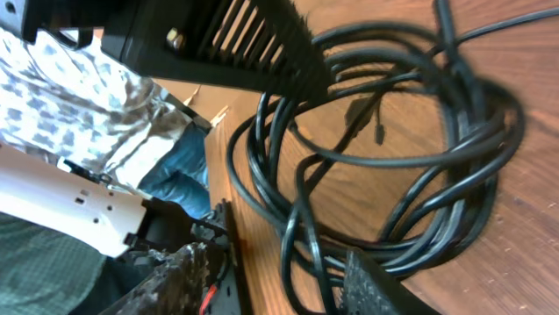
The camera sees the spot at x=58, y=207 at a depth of 28.3 centimetres.
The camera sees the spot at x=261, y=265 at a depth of 39.8 centimetres.
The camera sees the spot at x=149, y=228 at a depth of 32.7 centimetres.
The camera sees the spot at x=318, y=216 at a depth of 37.0 centimetres.
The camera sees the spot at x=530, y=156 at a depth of 23.5 centimetres.
